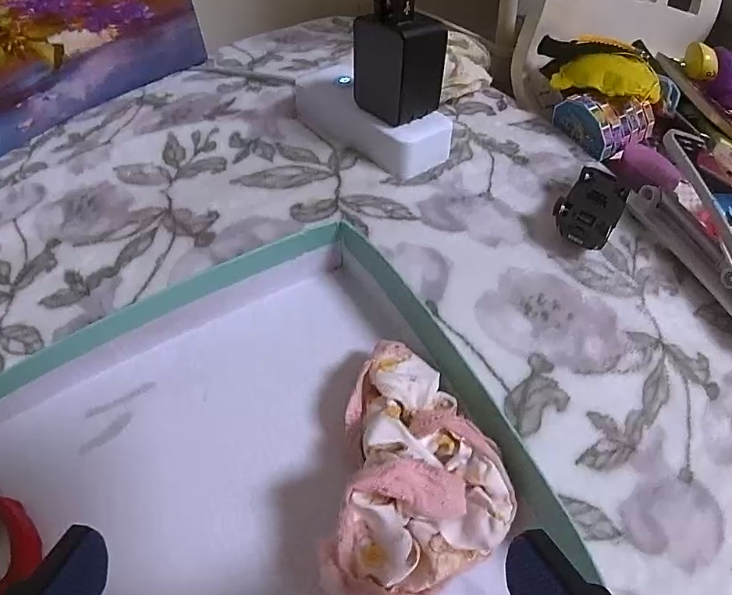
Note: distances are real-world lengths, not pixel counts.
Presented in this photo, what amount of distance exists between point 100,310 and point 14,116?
278mm

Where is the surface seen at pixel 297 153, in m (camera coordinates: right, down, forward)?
(-0.044, -0.099, 0.316)

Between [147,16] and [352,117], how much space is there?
248 millimetres

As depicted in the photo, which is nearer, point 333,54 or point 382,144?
point 382,144

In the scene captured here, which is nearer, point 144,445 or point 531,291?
point 144,445

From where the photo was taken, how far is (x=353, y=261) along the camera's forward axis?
0.23m

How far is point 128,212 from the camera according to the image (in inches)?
11.07

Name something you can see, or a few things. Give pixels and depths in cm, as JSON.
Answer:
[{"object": "matt white cardboard tray", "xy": [169, 385], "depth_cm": 20.2}, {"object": "crumpled pink cloth", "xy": [415, 490], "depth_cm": 14.0}]

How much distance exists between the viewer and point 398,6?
24.0 centimetres

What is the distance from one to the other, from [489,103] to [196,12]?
0.927 feet

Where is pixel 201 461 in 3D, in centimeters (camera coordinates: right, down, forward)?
(-6.7, 6.6, 18.1)

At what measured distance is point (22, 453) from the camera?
6.94 inches

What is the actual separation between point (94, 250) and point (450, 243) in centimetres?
21.1

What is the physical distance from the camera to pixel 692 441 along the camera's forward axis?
19.5 centimetres

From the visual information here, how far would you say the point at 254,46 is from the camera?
0.45 m

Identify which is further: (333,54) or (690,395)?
(333,54)

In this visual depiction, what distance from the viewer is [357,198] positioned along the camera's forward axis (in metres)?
0.29

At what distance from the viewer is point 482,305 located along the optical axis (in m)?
0.24
